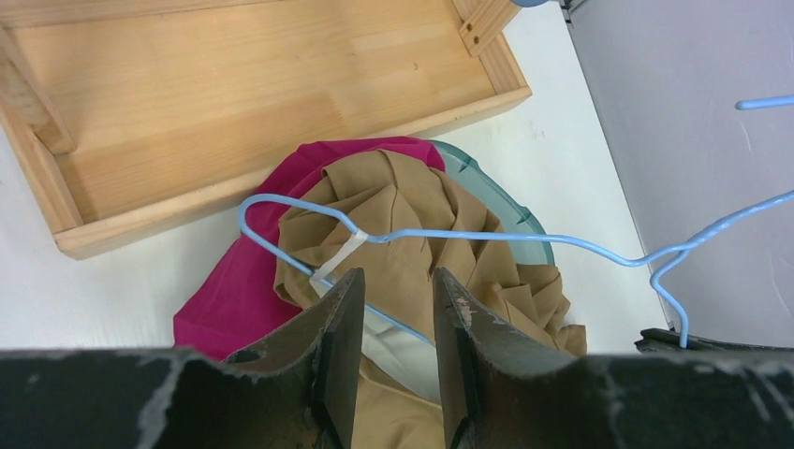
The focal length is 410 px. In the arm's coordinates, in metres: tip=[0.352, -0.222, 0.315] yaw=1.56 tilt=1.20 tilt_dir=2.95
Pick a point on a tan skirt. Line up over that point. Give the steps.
Tan skirt: pixel (412, 215)
Spot straight below the gripper: (278, 318)
Offset right in the image ≈ 0.079 m
Offset up in the image ≈ 0.077 m
Image right, in the arm's axes = (cos(yaw), sin(yaw)) = (cos(1.56), sin(1.56)) = (0.011, 1.000)
Image up, in the arm's axes = (-sin(yaw), cos(yaw)) = (-1.000, 0.011)
Move = offset right × image right + offset up × image up = 0.079 × (0.011, 1.000) + 0.077 × (-1.000, 0.011) = (-0.076, 0.080) m
Goal = tip + move = (0.352, -0.222) + (-0.076, 0.080) = (0.276, -0.142) m
Distance to move = √((-0.076)² + 0.080²) = 0.110 m
Lined up already (within 0.02 m)? 0.110 ≥ 0.02, so no
